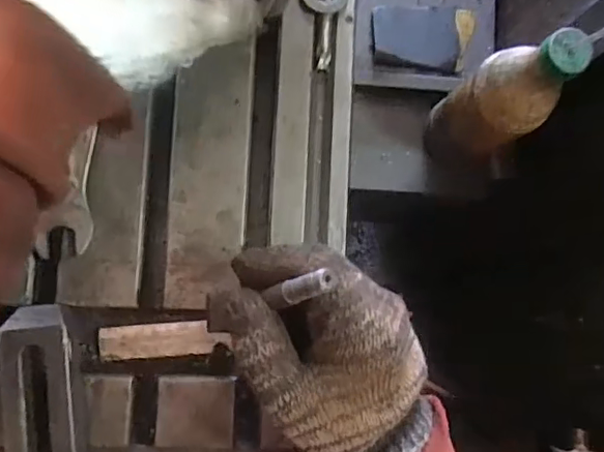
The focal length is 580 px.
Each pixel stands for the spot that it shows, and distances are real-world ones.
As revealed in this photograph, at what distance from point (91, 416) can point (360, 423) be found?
17.0 centimetres

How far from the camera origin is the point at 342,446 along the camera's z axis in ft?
0.988

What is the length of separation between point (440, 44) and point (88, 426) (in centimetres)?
46.2

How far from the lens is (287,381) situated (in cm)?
29.9

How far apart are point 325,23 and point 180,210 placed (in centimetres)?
15.7

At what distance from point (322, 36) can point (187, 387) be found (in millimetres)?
245

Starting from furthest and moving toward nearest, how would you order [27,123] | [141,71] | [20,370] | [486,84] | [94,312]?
[486,84] > [94,312] > [20,370] > [141,71] > [27,123]

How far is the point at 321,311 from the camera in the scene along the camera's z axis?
0.296 meters

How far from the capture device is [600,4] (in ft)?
1.359

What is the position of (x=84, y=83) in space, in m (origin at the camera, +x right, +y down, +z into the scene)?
(-0.095, -0.062, 0.255)

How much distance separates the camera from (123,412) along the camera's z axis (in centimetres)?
35.9

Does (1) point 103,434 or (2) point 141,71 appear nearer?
(2) point 141,71

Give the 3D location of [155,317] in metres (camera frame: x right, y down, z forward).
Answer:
(-0.100, 0.062, 0.394)

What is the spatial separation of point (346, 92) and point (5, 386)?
10.96 inches

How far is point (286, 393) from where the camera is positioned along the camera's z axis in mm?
299

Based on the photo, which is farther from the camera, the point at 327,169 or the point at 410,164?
the point at 410,164

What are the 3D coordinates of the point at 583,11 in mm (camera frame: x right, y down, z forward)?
(211, -160, 436)

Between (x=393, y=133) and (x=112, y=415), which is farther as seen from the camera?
(x=393, y=133)

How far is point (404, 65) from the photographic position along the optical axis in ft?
1.889

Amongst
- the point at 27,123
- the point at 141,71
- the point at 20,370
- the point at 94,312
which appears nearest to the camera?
the point at 27,123

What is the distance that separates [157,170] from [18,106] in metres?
0.144

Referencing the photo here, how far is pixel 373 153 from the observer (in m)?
0.587

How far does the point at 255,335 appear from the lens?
0.984 ft
